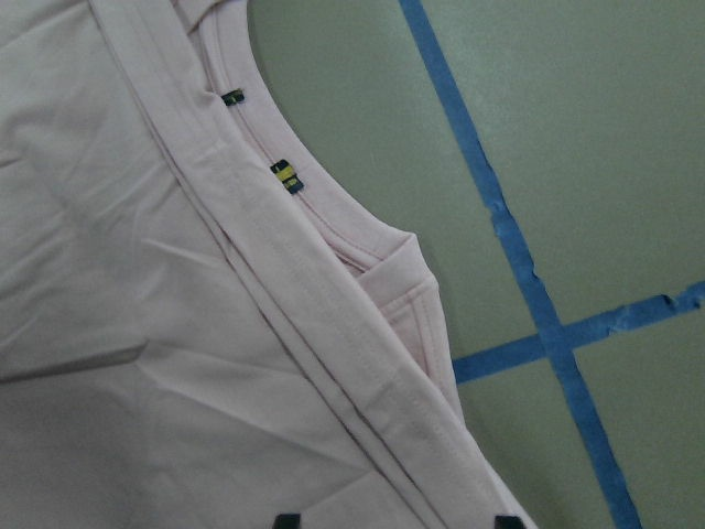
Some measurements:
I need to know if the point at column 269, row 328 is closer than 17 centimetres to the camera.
no
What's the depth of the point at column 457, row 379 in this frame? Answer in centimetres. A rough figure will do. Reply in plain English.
Estimated at 20 centimetres.
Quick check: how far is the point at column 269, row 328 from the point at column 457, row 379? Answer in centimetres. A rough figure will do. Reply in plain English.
They're about 8 centimetres apart.
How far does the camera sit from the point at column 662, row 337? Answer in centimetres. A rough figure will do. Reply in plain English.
Close to 20 centimetres.
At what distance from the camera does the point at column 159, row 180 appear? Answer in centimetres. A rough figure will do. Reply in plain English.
23 centimetres.
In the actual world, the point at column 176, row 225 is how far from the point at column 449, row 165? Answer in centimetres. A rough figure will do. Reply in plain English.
Just about 12 centimetres.
